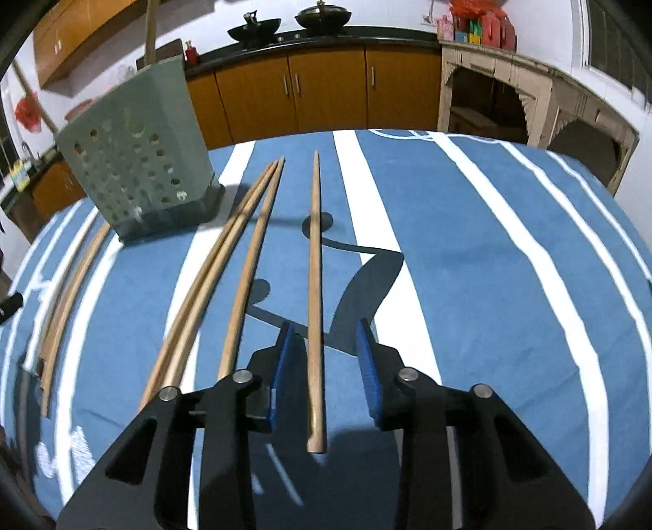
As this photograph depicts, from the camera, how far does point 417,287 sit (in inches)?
5.68

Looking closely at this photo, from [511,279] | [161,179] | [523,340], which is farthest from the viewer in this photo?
[161,179]

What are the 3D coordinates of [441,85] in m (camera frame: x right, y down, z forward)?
(0.597, -0.919, 0.943)

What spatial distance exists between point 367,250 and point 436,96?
1.39 m

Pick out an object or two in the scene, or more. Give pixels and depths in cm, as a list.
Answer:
- single chopstick [314, 285]: 15.0 cm
- grey-green perforated holder [135, 162]: 14.4 cm

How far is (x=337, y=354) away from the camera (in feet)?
0.40

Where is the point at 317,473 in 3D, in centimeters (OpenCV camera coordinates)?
(-0.4, 9.4, 8.4)

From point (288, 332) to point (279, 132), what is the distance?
1.37 meters

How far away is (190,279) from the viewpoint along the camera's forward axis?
0.16m

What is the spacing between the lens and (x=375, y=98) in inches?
42.86

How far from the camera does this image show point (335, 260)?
16.3cm

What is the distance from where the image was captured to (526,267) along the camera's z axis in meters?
0.14

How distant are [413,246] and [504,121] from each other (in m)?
1.24

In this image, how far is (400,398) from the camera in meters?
0.07

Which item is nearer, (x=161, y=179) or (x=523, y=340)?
(x=523, y=340)

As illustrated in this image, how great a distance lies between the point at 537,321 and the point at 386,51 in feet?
4.36

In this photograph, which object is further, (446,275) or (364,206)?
(364,206)

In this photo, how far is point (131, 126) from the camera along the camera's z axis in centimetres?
11.9
